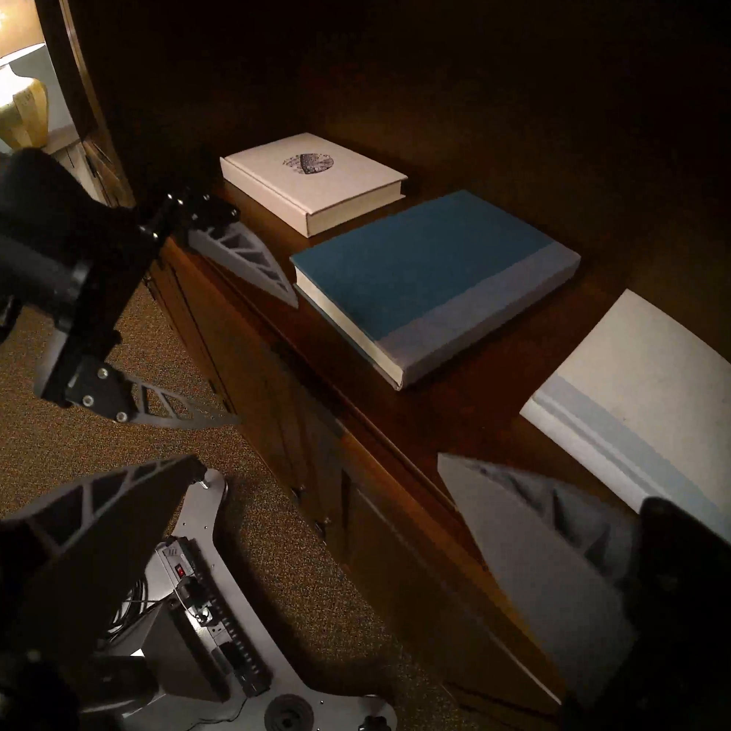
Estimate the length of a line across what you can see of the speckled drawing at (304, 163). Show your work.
True span ≈ 7.1 cm
Opposite edges: (282, 163), (333, 163)
Span in the image = 333 - 282 = 51 px
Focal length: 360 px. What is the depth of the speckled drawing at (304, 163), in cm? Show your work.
Distance = focal length × true span / span in the image = 360 × 7.1 / 51 = 50.1 cm
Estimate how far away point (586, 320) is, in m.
0.309
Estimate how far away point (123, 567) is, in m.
0.072
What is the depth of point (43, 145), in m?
1.401
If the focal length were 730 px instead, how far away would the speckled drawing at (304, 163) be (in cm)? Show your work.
Distance = focal length × true span / span in the image = 730 × 7.1 / 51 = 101.6 cm
